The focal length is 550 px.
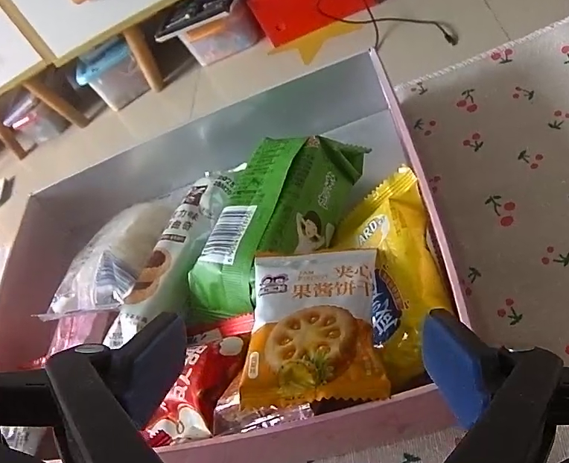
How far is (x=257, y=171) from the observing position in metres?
0.265

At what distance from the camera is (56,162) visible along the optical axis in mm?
1199

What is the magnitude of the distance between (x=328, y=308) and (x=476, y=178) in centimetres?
11.5

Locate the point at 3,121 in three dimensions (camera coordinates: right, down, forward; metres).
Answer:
(-0.690, -0.257, 1.219)

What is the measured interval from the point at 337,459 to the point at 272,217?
10.6 centimetres

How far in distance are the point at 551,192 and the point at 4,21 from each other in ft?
3.553

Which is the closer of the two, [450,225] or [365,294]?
[365,294]

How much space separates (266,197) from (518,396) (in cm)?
18.1

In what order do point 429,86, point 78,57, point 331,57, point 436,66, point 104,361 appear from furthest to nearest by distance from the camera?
point 78,57
point 331,57
point 436,66
point 429,86
point 104,361

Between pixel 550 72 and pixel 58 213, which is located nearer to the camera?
pixel 550 72

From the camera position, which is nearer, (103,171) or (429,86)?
(429,86)

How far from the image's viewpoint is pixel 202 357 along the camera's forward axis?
0.223 meters

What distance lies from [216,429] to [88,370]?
0.409ft

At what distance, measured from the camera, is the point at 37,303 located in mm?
325

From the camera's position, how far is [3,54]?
102.9 cm

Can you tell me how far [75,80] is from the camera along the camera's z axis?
118.6cm

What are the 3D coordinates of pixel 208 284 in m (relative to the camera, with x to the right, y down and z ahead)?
(-0.034, 0.024, 0.246)

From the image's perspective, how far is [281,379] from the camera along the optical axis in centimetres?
18.0

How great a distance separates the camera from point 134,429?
0.234ft

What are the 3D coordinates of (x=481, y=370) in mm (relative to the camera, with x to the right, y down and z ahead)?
(35, 26, 94)

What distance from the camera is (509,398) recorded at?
76mm

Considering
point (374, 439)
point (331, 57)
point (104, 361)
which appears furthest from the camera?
point (331, 57)

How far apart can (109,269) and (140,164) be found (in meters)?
0.096
